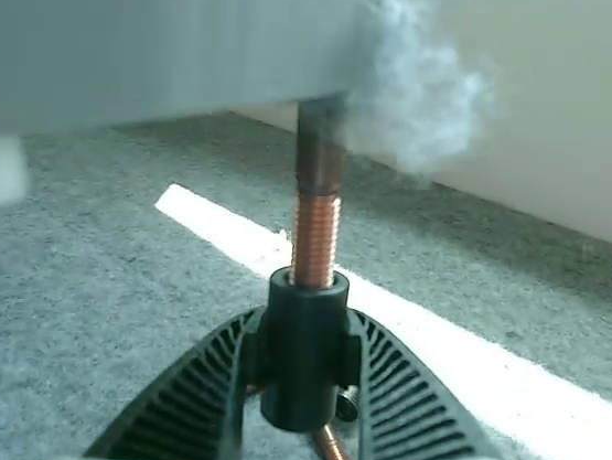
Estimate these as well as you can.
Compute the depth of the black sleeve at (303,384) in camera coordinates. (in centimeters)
11.3 cm
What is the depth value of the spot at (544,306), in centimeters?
35.0 cm
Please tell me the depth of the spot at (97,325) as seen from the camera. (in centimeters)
31.9 cm
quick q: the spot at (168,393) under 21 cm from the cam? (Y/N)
Y
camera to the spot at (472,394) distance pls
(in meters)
0.280 m
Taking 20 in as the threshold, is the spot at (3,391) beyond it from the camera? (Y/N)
N
